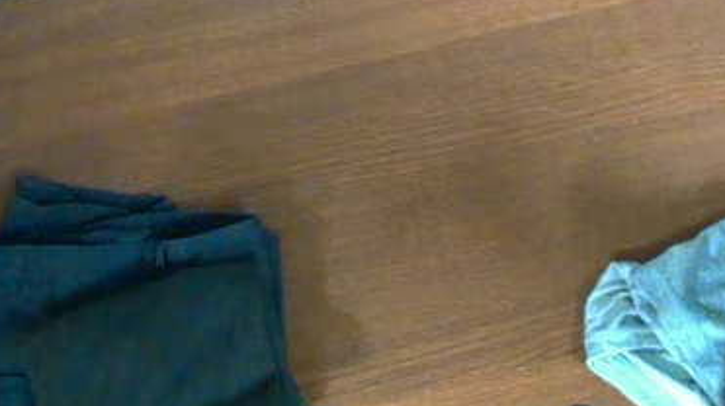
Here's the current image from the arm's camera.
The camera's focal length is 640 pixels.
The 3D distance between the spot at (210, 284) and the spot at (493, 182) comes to 0.227m.
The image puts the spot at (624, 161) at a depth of 0.485m.
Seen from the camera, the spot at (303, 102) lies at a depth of 0.554m.
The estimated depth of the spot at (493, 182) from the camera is 0.504m.
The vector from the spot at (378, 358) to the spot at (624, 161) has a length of 0.250m.
